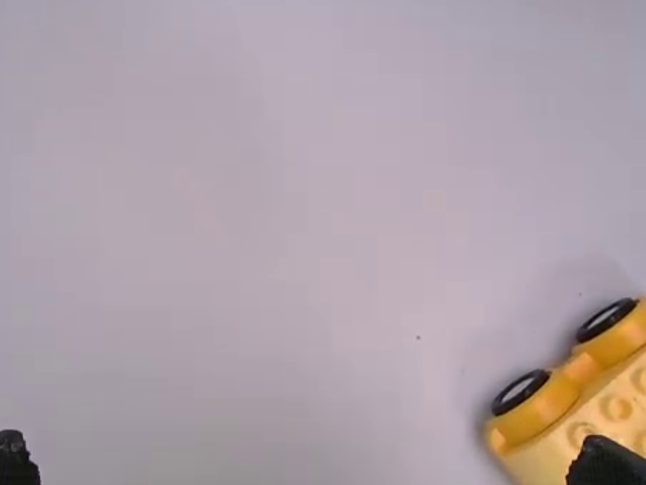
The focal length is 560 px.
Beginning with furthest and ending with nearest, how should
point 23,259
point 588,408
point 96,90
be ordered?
1. point 96,90
2. point 23,259
3. point 588,408

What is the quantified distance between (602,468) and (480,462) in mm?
157

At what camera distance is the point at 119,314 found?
0.818ft

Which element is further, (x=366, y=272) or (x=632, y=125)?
(x=632, y=125)

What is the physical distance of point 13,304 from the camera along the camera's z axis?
0.25m

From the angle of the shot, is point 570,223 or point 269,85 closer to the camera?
point 570,223

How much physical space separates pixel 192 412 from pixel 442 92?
0.633ft

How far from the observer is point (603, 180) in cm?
26.8

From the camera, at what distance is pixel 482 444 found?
9.20 inches

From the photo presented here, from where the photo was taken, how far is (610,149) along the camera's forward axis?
0.894 ft

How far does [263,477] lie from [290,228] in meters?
0.11

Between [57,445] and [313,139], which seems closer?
[57,445]

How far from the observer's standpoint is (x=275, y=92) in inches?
11.11

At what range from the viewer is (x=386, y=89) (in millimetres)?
282

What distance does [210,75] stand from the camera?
285 mm

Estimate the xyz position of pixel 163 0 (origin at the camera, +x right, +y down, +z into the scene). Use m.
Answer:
(-0.086, -0.130, 0.299)

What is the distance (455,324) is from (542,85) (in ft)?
0.42

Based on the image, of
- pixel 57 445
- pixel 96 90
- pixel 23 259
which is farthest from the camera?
pixel 96 90

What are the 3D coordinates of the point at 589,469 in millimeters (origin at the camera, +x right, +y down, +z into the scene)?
(43, 37, 90)

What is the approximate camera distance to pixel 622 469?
81mm

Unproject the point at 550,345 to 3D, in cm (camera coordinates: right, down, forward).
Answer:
(9.9, 4.5, 24.6)

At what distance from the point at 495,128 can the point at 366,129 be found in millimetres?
62

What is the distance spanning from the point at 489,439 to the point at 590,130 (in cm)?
15.7
